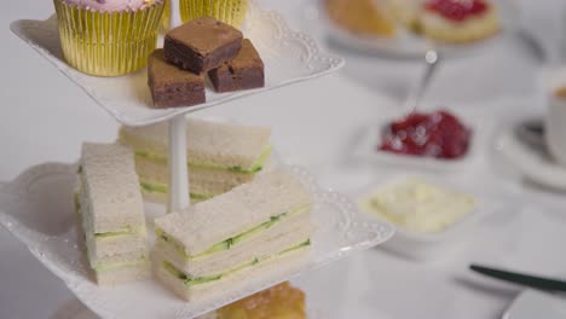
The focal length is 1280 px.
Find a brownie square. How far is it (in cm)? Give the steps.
Position in the image: (202, 45)
Edge pixels: (165, 50), (242, 38)
Span in the image = √((242 - 165)² + (50 - 38)²) = 78 px
Real span ≈ 4.2 cm
Depth = focal length × real span / span in the image = 1280 × 4.2 / 78 = 68.9 cm
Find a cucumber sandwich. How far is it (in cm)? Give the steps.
Position in the image: (235, 236)
Edge pixels: (156, 272), (311, 201)
Span in the image = √((311 - 156)² + (272 - 201)²) = 170 px
Real span ≈ 9.9 cm
Depth = focal length × real span / span in the image = 1280 × 9.9 / 170 = 74.5 cm
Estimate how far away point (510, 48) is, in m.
1.228
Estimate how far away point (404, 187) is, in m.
0.955
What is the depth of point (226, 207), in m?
0.740
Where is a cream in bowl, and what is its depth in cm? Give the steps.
Position in the image: (422, 215)
Edge pixels: (358, 201), (475, 224)
Span in the image = √((475 - 358)² + (224 - 201)²) = 119 px
Real span ≈ 8.6 cm
Depth = focal length × real span / span in the image = 1280 × 8.6 / 119 = 92.5 cm
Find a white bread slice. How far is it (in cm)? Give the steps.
Position in the image: (235, 212)
Edge pixels: (169, 236), (302, 185)
Span in the image = √((302 - 169)² + (236 - 185)²) = 142 px
Real span ≈ 8.2 cm
Depth = focal length × real span / span in the image = 1280 × 8.2 / 142 = 73.9 cm
